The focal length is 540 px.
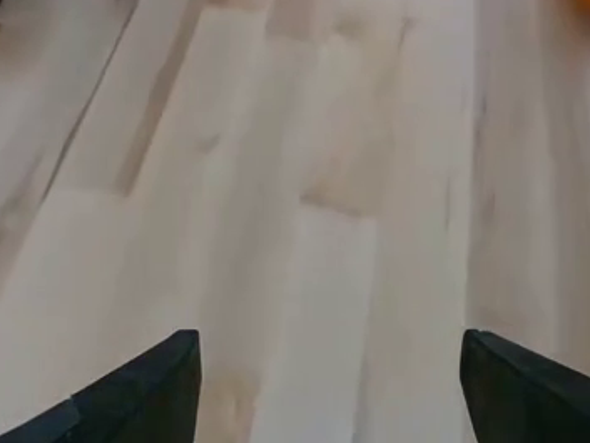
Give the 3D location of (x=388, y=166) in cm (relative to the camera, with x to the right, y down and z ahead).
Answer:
(5.1, -3.0, 30.3)

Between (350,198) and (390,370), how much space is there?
0.094m

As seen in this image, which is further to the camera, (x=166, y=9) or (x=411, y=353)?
(x=166, y=9)

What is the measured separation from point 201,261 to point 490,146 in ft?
0.577

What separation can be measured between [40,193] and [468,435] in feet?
0.797

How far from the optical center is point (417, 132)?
317 mm

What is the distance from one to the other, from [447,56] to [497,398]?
300 millimetres

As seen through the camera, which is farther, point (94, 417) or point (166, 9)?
point (166, 9)

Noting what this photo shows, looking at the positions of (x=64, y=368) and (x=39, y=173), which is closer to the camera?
(x=64, y=368)

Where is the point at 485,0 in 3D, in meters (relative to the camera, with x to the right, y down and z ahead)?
(0.129, -0.150, 0.380)

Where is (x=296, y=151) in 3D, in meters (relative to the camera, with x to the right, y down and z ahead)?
(0.001, -0.039, 0.307)

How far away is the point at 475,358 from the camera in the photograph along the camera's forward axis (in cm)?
10.0

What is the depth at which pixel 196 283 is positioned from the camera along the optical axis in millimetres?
262

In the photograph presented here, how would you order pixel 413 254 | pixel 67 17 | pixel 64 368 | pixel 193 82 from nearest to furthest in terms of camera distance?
pixel 64 368
pixel 413 254
pixel 193 82
pixel 67 17

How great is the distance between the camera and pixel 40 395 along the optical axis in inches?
9.08

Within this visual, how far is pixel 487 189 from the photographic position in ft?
0.976

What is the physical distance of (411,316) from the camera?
25.7 centimetres

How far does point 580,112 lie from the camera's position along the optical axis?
1.081 feet

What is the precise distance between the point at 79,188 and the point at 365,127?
0.532 feet

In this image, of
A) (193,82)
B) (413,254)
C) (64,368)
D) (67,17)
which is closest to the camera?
(64,368)

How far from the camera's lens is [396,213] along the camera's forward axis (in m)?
0.288

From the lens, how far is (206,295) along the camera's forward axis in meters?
0.259

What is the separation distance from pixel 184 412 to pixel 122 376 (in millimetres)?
15
